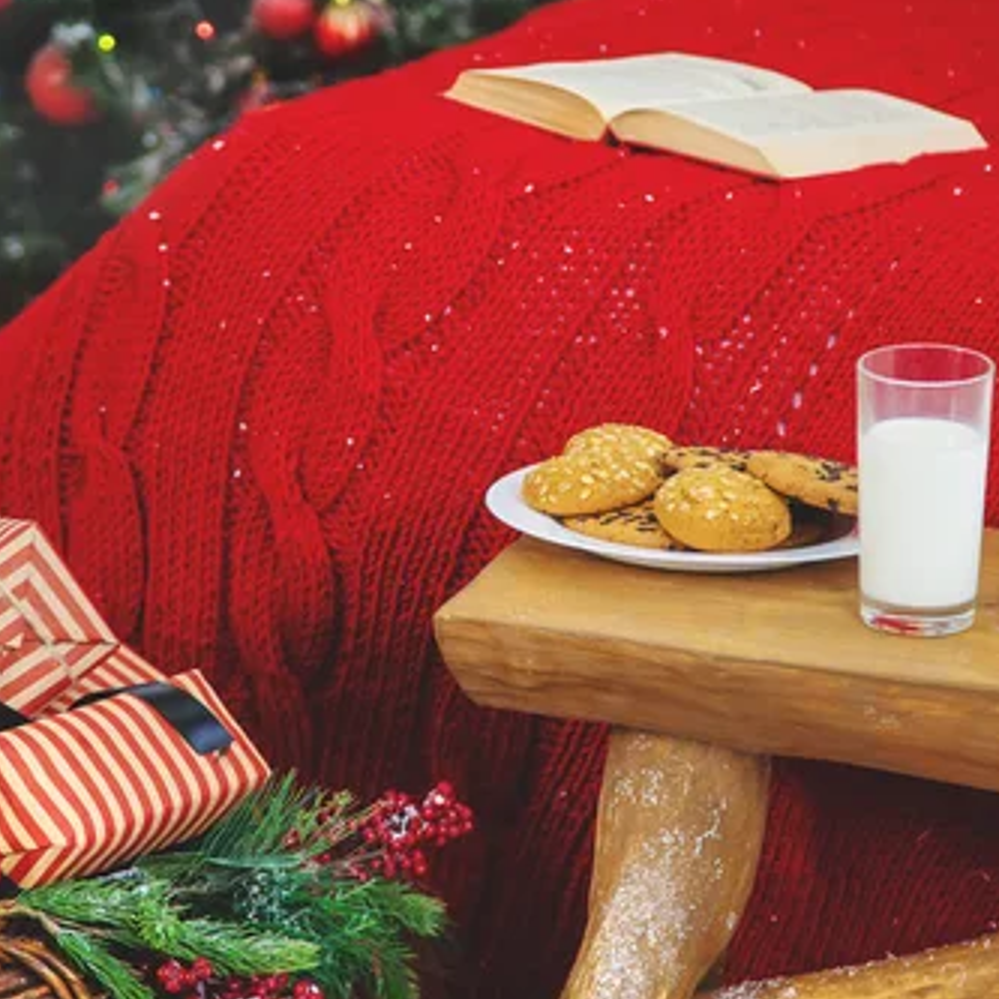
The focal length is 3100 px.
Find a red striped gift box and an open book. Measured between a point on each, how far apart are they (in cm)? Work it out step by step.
Red striped gift box: pixel (97, 787), depth ≈ 133.3 cm
Open book: pixel (718, 115), depth ≈ 171.6 cm
Difference across the image ≈ 45.3 cm
Depth difference = 171.6 - 133.3 = 38.3 cm
Total distance = √(difference across the image² + depth difference²) = √(45.3² + 38.3²) = 59.3 cm
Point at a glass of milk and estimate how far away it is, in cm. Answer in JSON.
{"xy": [922, 487], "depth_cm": 129.3}
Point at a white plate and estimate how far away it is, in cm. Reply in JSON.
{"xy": [661, 559], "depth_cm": 136.3}
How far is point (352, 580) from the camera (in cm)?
159.4
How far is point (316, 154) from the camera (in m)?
1.699
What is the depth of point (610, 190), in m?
1.647
